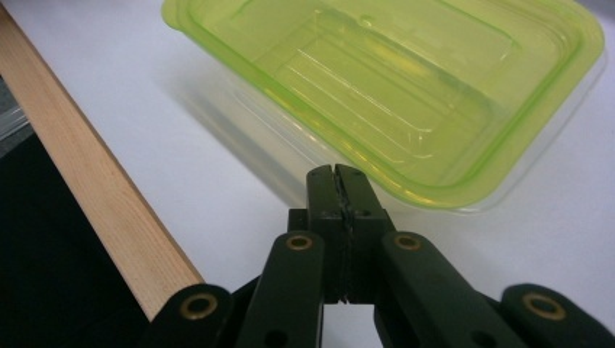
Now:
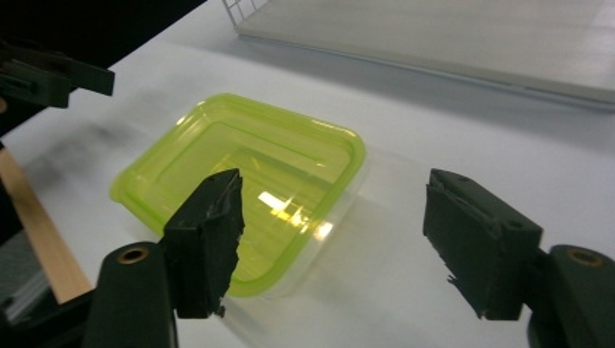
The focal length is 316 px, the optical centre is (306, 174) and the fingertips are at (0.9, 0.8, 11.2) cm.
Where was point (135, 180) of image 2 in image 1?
[202, 1]
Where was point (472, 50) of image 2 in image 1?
out of view
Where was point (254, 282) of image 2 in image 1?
[440, 188]
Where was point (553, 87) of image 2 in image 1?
out of view
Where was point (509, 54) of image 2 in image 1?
out of view
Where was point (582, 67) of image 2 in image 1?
out of view
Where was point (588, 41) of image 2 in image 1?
out of view
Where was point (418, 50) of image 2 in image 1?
out of view
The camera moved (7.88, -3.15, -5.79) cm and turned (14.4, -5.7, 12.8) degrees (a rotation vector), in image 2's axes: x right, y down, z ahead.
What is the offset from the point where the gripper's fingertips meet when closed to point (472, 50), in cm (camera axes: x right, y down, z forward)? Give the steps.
In image 1: out of view, so can't triangulate
Depth ≈ 25.2 cm
Right of the camera ≈ 13.4 cm
Down from the camera ≈ -10.1 cm
From the fingertips = (right, down, depth) - fingertips = (13.4, -10.1, 25.2) - (0.9, 0.8, 11.2) = (12.5, -10.9, 14.0) cm
Between the fingers? no
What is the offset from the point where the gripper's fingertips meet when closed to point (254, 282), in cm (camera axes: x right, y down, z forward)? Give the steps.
In image 1: (440, 188)
Lens distortion: small
With the camera's turn undone = (440, 188) rotated by (-14.4, 5.7, -12.8) degrees = (493, 235)
Parallax in x = 493 - 254 = 239 px
Pixels from centre = 493 - 306 = 187 px
Depth = (focal length * move right - pixels from centre * move ahead) / parallax = (316 * 7.88 - 187 * (-5.79)) / 239 = (2490.08 - (-1082.73)) / 239 = 3572.81 / 239 = 14.9 cm
Right of the camera = (x - centre x) * depth / focal length = (254 - 306) * 14.9 / 316 = -2.5 cm
Down from the camera = (y - centre y) * depth / focal length = (282 - 174) * 14.9 / 316 = 5.1 cm
From the fingertips = (right, down, depth) - fingertips = (-2.5, 5.1, 14.9) - (0.9, 0.8, 11.2) = (-3.4, 4.3, 3.7) cm
Between the fingers? no
